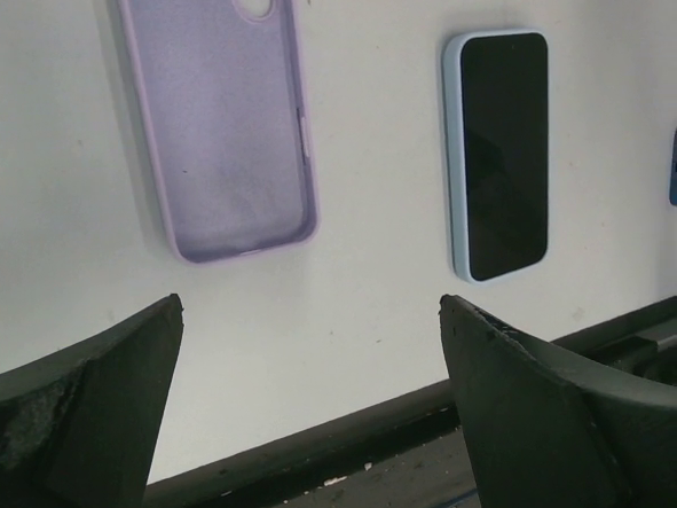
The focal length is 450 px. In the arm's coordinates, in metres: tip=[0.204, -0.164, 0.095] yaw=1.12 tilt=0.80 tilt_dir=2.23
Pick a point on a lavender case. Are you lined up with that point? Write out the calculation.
Lavender case: at (214, 61)
Spot straight below the gripper: (241, 261)
Offset right in the image ≈ -0.010 m
Offset up in the image ≈ 0.094 m
Image right, in the arm's axes = (cos(yaw), sin(yaw)) = (cos(1.12), sin(1.12)) = (0.436, 0.900)
Image up, in the arm's axes = (-sin(yaw), cos(yaw)) = (-0.900, 0.436)
Move = offset right × image right + offset up × image up = -0.010 × (0.436, 0.900) + 0.094 × (-0.900, 0.436) = (-0.089, 0.032) m
New position = tip + move = (0.204, -0.164) + (-0.089, 0.032) = (0.115, -0.132) m
Distance to move = √((-0.089)² + 0.032²) = 0.095 m
Lined up (within 0.02 m)? 0.095 ≥ 0.02, so no
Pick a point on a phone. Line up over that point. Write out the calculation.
Phone: at (495, 69)
Spot straight below the gripper: (241, 261)
Offset right in the image ≈ 0.151 m
Offset up in the image ≈ 0.102 m
Image right, in the arm's axes = (cos(yaw), sin(yaw)) = (cos(1.12), sin(1.12)) = (0.436, 0.900)
Image up, in the arm's axes = (-sin(yaw), cos(yaw)) = (-0.900, 0.436)
Move = offset right × image right + offset up × image up = 0.151 × (0.436, 0.900) + 0.102 × (-0.900, 0.436) = (-0.026, 0.180) m
New position = tip + move = (0.204, -0.164) + (-0.026, 0.180) = (0.178, 0.016) m
Distance to move = √((-0.026)² + 0.180²) = 0.182 m
Lined up before the move (within 0.02 m)? 0.182 ≥ 0.02, so no
